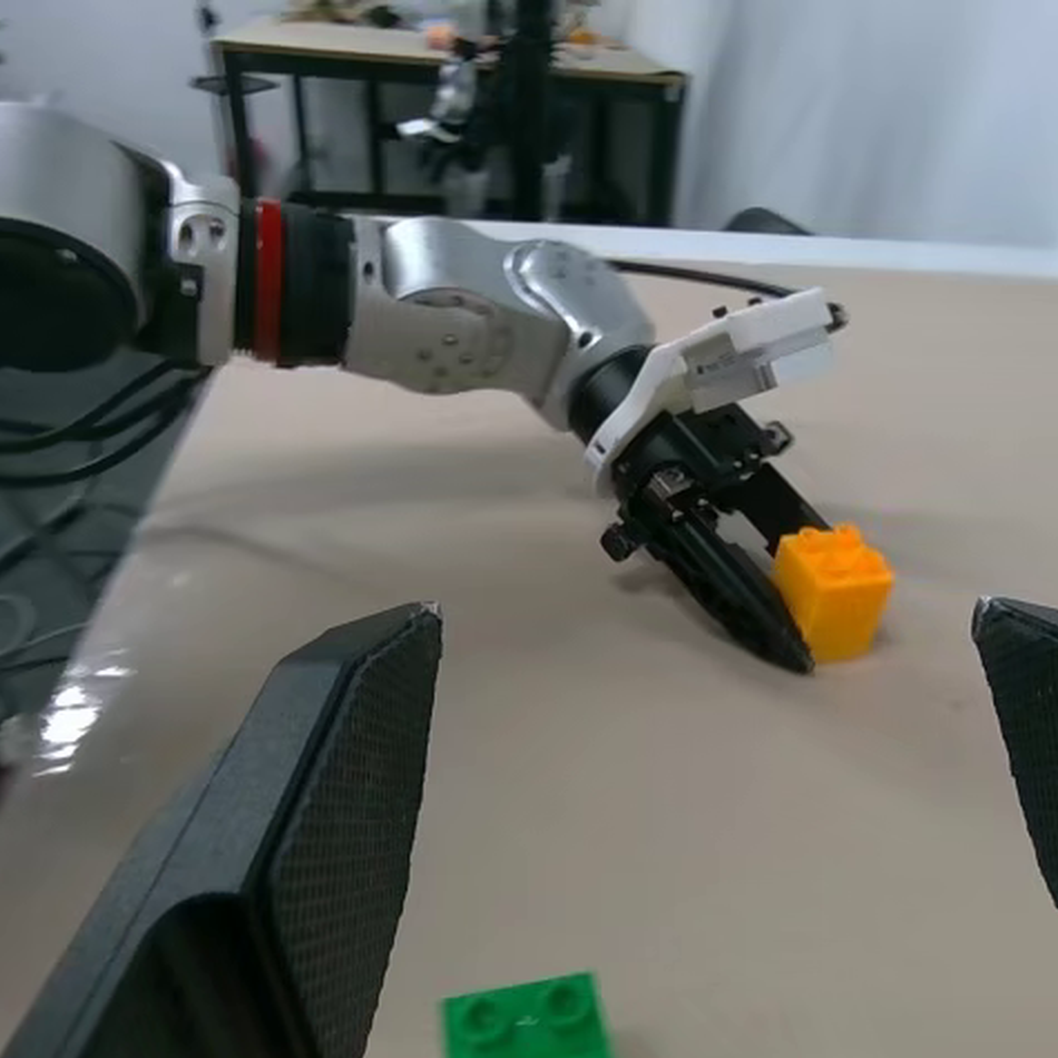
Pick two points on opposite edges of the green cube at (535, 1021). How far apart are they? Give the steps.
True span ≈ 3.3 cm
Opposite edges: (444, 1021), (602, 1021)
Span in pixels = 602 − 444 = 158 px
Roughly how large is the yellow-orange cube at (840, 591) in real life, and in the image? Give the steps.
True span ≈ 5.2 cm
Opposite edges: (808, 529), (870, 648)
Span in pixels = √((870 − 808)² + (648 − 529)²) = 134 px
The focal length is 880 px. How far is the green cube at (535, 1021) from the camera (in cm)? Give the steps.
Distance from the camera = focal length × true span ÷ span in pixels = 880 × 3.3 ÷ 158 = 18.4 cm
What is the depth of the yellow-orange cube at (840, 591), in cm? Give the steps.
Distance from the camera = focal length × true span ÷ span in pixels = 880 × 5.2 ÷ 134 = 34.1 cm
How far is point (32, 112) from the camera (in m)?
0.266
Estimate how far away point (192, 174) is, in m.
0.308
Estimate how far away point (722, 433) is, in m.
0.348
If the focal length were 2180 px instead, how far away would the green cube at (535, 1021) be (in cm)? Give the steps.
Distance from the camera = focal length × true span ÷ span in pixels = 2180 × 3.3 ÷ 158 = 45.5 cm
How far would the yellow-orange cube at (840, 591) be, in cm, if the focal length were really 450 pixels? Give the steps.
Distance from the camera = focal length × true span ÷ span in pixels = 450 × 5.2 ÷ 134 = 17.5 cm
